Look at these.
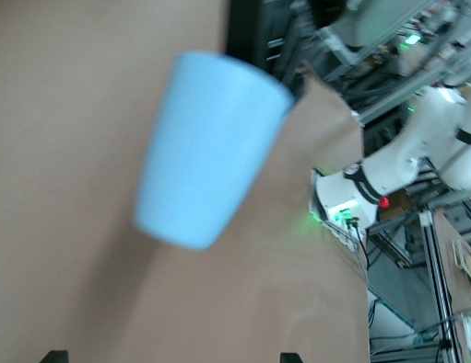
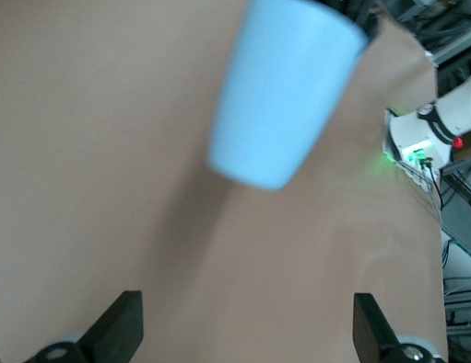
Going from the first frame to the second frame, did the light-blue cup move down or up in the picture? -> up
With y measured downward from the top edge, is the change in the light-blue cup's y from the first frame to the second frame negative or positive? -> negative
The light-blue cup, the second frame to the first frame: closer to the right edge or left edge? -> left edge
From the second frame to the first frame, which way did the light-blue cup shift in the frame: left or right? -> left
